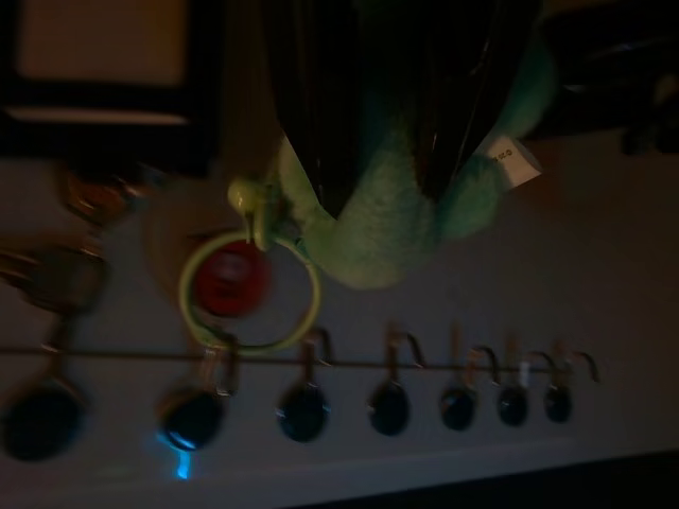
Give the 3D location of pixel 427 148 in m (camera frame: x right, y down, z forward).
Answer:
(0.017, -0.021, 0.081)

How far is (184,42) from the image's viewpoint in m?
0.14

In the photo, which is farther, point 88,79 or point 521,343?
point 521,343

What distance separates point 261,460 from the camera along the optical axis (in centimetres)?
16.8

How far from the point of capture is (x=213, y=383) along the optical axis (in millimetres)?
161

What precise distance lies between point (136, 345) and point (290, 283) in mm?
62

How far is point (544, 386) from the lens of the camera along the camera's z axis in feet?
0.84

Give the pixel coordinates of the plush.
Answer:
(387, 217)

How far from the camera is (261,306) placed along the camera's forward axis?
17.1 cm

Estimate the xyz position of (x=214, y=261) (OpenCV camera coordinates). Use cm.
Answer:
(-4.8, 0.0, 16.1)

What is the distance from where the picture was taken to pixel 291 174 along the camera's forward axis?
0.343 ft

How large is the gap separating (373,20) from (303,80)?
0.02 meters

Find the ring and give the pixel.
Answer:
[248, 293]

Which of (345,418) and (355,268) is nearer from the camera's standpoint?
(355,268)

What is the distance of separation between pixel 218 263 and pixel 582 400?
25.1 cm

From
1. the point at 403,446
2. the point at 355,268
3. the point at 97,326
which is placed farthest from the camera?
the point at 403,446

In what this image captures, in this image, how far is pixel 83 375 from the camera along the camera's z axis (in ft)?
0.46

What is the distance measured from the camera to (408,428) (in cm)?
20.5

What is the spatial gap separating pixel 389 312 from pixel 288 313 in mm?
53
